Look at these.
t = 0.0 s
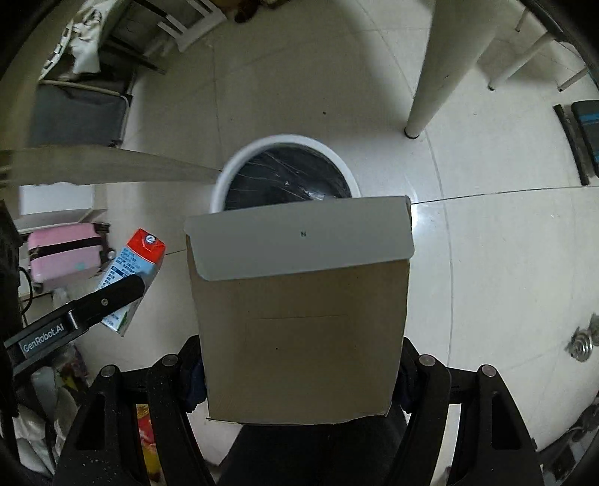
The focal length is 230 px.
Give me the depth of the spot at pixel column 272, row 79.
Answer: around 587 millimetres
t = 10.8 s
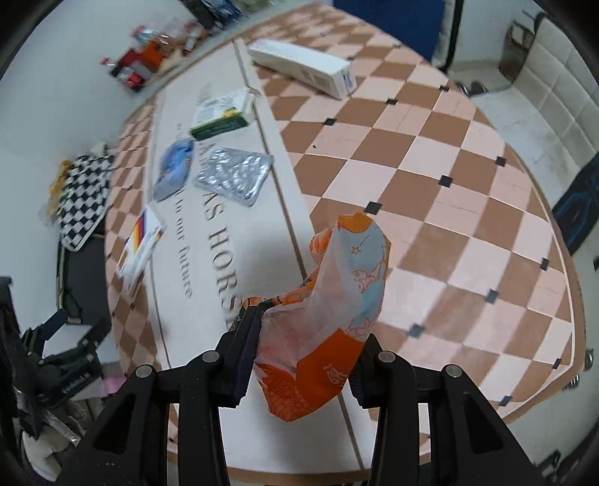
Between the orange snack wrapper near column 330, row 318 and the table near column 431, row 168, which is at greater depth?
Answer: the table
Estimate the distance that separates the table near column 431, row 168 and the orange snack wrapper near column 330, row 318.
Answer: around 213 millimetres
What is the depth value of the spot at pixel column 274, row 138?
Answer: around 272 millimetres
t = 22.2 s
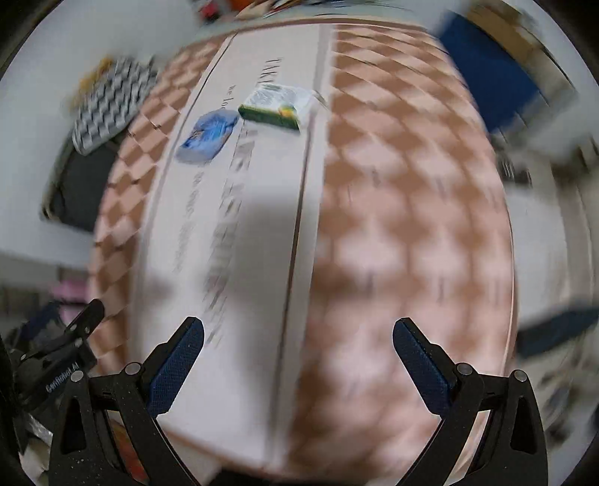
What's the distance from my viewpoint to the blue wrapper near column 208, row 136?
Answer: around 299 millimetres
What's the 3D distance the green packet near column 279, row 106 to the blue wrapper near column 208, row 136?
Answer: around 115 millimetres
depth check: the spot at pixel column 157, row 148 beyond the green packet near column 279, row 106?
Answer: yep
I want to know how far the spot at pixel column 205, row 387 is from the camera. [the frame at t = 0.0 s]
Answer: around 80 millimetres
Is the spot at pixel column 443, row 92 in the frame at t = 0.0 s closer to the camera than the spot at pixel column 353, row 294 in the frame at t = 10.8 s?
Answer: nope
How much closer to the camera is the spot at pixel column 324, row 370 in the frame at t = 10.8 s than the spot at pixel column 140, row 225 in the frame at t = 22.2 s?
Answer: 241 millimetres
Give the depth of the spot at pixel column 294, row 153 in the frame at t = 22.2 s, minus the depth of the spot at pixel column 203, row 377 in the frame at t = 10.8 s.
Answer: 220 millimetres
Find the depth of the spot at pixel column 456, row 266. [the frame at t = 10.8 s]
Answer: around 181 millimetres
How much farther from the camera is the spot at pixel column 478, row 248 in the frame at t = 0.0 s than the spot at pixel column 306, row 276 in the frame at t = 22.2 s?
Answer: 241 millimetres
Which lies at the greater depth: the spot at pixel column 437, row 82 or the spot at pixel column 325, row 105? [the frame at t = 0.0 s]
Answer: the spot at pixel column 325, row 105
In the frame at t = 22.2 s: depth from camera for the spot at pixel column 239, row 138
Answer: around 305 millimetres
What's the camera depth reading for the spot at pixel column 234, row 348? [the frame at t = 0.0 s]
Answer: around 84 millimetres
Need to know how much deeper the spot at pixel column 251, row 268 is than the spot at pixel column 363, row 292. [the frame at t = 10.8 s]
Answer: around 181 millimetres
